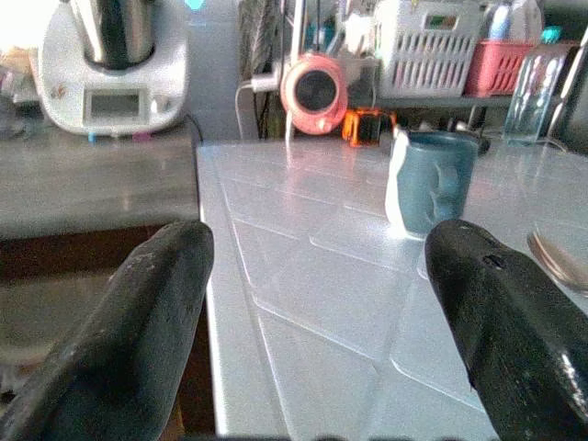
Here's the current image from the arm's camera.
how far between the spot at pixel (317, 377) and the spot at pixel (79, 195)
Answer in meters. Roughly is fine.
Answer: Around 0.40 m.
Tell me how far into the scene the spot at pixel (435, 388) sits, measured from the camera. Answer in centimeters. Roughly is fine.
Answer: I'd estimate 21 cm.
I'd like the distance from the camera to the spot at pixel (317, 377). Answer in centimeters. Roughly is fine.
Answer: The camera is 21 cm from the spot at pixel (317, 377).
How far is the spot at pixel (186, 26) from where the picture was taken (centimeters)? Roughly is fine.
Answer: Close to 77 cm.
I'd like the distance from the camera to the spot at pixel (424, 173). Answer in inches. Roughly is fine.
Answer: Depth: 13 in.
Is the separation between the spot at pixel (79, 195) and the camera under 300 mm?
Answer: No
